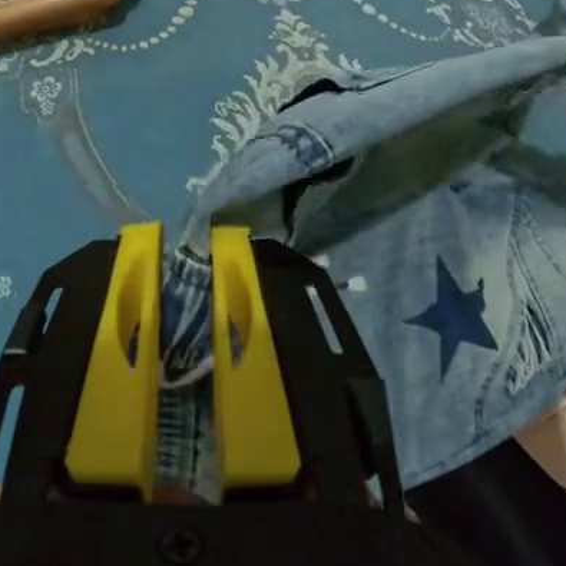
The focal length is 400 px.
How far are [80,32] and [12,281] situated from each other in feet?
1.24

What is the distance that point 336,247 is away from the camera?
464 mm

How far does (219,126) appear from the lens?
0.49 metres

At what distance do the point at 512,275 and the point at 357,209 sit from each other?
0.843ft

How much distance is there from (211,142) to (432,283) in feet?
1.05

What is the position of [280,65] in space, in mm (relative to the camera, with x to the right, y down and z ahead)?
(8, -307, 524)

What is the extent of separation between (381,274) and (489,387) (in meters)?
0.21

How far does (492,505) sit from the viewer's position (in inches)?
17.66

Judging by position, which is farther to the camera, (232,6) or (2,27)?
(232,6)

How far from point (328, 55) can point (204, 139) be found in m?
0.24

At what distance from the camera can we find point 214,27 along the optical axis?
0.51m

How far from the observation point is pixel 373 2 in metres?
0.59

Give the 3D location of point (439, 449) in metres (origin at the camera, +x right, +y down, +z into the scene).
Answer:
(0.195, 0.199, 0.460)

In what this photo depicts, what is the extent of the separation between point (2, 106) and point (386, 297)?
21.75 inches

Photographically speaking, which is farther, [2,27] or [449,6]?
[449,6]

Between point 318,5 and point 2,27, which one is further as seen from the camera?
point 318,5

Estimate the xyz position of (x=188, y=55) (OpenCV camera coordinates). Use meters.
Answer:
(-0.120, -0.317, 0.492)

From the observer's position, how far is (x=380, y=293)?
0.47 meters

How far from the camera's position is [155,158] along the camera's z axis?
0.46 metres

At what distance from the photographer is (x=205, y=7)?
1.678ft

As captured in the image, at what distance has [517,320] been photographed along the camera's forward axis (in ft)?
1.66
